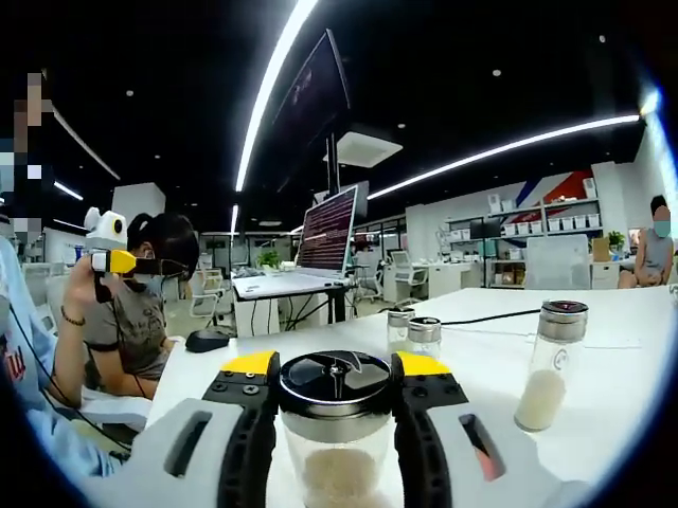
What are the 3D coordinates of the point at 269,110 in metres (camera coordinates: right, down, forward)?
(-0.815, -1.718, 2.201)

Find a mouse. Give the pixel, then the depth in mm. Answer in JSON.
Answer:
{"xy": [207, 341], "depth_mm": 370}

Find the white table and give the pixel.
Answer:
(625, 402)

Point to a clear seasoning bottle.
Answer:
[335, 423]

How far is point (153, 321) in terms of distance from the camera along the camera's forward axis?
0.46 meters

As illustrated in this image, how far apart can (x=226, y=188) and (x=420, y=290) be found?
14.837 ft

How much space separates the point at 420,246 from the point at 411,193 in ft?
4.62

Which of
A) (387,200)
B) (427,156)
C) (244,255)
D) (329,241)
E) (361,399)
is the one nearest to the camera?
(361,399)

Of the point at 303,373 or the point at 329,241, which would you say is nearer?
the point at 303,373

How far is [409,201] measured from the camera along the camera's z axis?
226.17 inches

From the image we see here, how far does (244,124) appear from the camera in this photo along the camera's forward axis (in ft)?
7.88

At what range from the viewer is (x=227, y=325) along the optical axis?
2.31 metres

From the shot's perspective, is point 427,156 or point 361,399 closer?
point 361,399

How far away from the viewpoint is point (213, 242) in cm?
487.6

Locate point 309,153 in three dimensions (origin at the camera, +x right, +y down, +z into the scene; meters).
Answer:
(-0.085, -0.306, 0.638)

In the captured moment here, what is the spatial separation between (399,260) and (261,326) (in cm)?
282.5

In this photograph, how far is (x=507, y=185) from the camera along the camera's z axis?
395.7 cm

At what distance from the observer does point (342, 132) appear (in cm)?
260.8

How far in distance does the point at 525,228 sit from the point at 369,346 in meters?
5.17

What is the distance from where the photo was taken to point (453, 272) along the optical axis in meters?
3.15
